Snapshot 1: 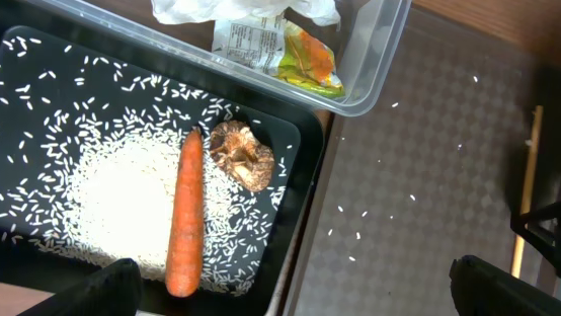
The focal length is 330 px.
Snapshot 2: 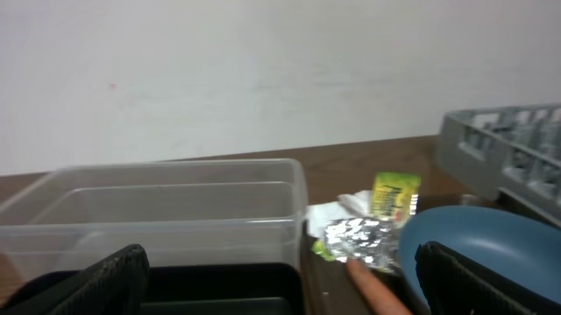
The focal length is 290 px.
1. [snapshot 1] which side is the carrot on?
Left.
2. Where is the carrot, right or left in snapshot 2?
Right.
